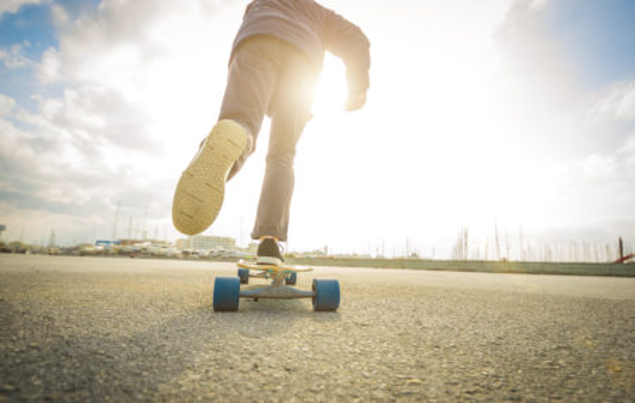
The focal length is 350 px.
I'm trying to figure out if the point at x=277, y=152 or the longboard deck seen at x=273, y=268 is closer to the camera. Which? the longboard deck seen at x=273, y=268
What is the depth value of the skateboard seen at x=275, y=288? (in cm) 81.8 cm
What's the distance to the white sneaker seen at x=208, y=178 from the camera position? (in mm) 799 mm
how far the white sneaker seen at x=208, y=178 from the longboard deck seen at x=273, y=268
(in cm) 26.6 cm
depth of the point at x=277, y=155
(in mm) 1003 mm
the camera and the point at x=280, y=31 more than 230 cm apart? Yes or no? no
